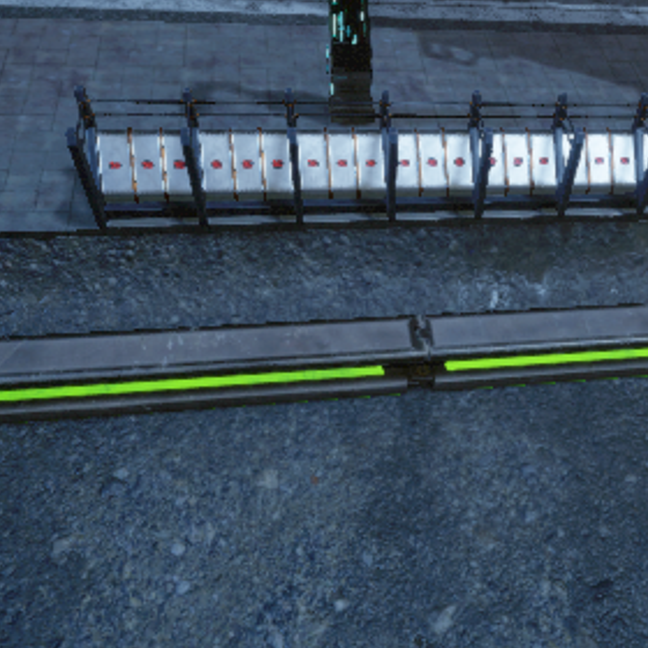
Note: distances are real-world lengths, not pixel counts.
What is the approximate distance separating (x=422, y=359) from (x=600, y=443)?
2560 mm

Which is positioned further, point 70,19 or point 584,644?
point 70,19

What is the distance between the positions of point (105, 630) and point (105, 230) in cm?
493

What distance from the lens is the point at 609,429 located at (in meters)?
9.14

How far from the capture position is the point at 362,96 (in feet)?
37.6

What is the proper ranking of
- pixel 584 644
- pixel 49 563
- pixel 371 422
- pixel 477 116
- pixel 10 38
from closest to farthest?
1. pixel 584 644
2. pixel 49 563
3. pixel 371 422
4. pixel 477 116
5. pixel 10 38

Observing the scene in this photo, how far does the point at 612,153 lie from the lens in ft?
33.9

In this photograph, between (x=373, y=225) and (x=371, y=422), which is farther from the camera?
(x=373, y=225)

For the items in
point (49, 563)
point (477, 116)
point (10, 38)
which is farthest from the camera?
point (10, 38)

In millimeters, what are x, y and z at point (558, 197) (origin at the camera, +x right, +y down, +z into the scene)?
(3333, -1749, 10240)

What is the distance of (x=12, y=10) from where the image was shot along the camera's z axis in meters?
13.8

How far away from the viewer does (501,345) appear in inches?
364

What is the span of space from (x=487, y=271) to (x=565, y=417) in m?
2.44

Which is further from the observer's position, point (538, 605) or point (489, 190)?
point (489, 190)

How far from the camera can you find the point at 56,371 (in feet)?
30.3

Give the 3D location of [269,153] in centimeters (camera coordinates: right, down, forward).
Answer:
(-57, -212, 1033)

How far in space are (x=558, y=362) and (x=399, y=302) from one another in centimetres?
237

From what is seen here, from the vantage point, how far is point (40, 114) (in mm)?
11958

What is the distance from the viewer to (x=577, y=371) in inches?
377

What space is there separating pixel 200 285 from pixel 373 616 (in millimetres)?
4989

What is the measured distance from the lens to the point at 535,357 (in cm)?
971

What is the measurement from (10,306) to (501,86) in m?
8.02

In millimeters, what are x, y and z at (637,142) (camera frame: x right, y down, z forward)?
(4498, -2580, 10286)
